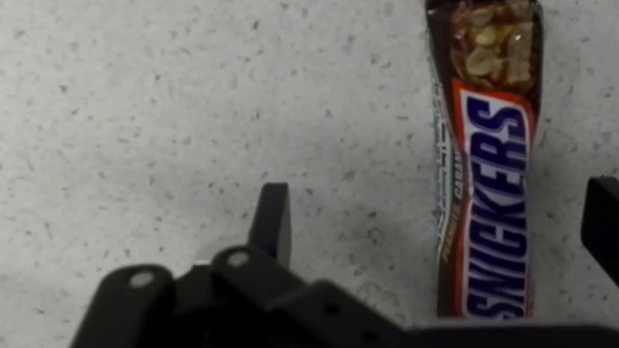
From the lens, the candy bar near x=489, y=175 is about six inches away.
Weighing the spot at pixel x=245, y=293 against the spot at pixel x=15, y=35 for camera distance, the nearer is the spot at pixel x=245, y=293.
Looking through the camera, the spot at pixel x=135, y=230 is about eight inches away.
From the lens, the spot at pixel x=472, y=101 is about six inches away.
Measured point to point, the spot at pixel x=408, y=7 and the candy bar near x=489, y=175 are two inches apart.
Looking through the camera, the spot at pixel x=303, y=317 is about four inches away.
